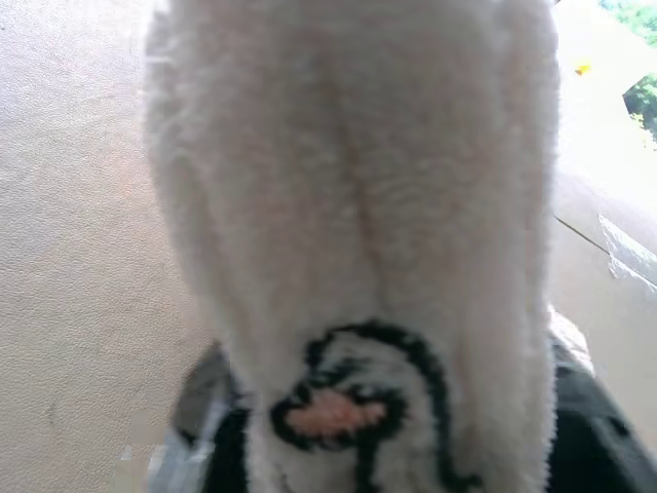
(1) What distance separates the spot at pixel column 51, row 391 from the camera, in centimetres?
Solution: That's 7.8 centimetres.
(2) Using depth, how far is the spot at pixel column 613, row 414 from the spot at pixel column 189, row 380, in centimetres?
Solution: Roughly 6.4 centimetres.
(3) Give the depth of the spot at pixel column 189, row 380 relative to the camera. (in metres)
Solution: 0.065 metres, roughly.
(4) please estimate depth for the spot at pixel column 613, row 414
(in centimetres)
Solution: That's 5.8 centimetres.
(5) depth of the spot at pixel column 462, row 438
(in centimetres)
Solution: Close to 5.7 centimetres.
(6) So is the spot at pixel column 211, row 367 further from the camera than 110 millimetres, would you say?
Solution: no
